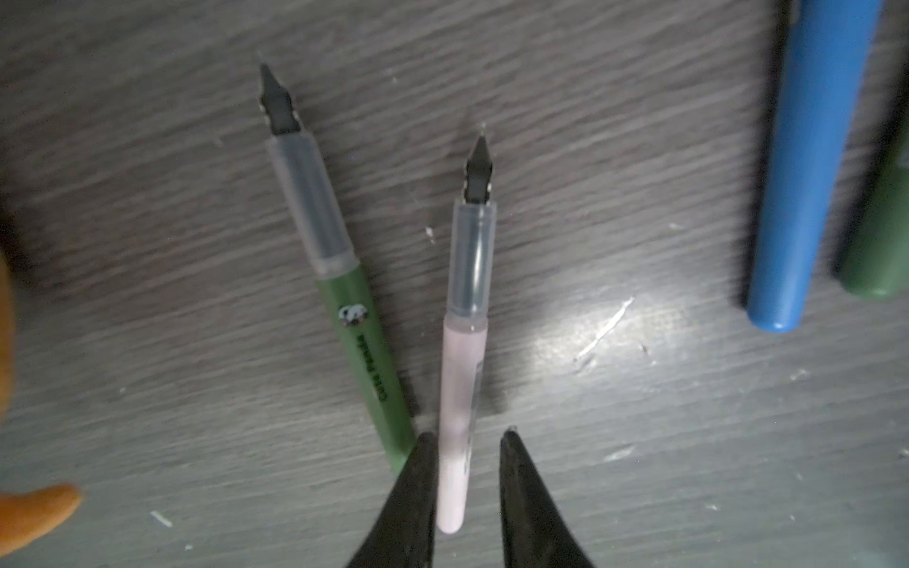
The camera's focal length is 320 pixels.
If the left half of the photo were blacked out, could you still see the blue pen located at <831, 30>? yes
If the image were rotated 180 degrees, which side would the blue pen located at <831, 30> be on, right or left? left
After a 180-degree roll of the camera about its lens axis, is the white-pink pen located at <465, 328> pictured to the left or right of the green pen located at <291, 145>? left
